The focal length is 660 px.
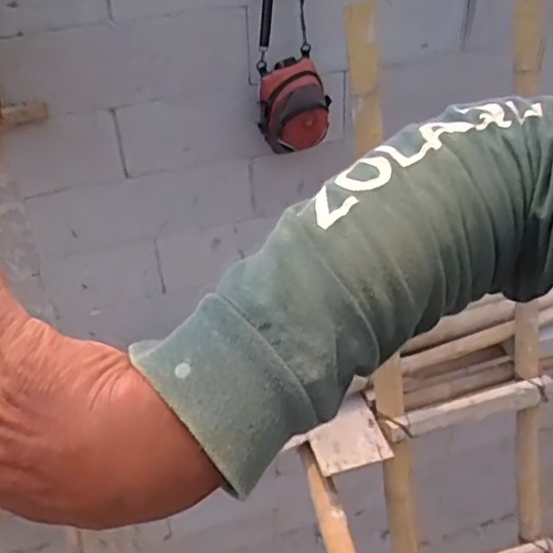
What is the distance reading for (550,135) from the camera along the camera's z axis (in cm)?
29.4

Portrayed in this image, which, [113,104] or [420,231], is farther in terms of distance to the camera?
[113,104]

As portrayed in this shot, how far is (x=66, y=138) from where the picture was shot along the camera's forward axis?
1.62 meters

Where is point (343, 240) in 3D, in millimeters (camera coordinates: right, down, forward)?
(28, -16, 279)

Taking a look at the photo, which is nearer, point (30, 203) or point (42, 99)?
point (42, 99)

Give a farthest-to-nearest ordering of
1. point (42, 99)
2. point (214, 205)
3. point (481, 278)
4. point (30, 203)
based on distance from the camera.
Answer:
point (214, 205) > point (30, 203) > point (42, 99) > point (481, 278)

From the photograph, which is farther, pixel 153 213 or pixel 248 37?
pixel 153 213

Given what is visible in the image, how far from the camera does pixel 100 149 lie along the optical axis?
5.493 ft

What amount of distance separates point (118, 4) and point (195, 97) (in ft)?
0.98

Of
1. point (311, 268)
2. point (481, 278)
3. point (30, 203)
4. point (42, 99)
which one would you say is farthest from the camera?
point (30, 203)

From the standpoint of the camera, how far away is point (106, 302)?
1928mm

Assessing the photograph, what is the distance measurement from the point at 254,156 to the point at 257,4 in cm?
41.6

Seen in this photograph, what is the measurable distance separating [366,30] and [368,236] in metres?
1.32

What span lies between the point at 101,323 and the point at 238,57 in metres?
0.89

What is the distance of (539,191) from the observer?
0.29 meters

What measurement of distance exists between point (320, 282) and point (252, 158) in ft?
5.18

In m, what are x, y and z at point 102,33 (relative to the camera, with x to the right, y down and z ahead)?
(-0.402, -0.560, 1.454)

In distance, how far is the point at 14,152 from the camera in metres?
1.60

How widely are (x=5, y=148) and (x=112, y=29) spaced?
0.41 meters

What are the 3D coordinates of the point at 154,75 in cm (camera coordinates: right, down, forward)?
(-30.1, -49.7, 157.5)

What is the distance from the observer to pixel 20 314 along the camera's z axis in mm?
267

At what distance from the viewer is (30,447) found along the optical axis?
0.833ft

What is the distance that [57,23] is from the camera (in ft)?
4.66
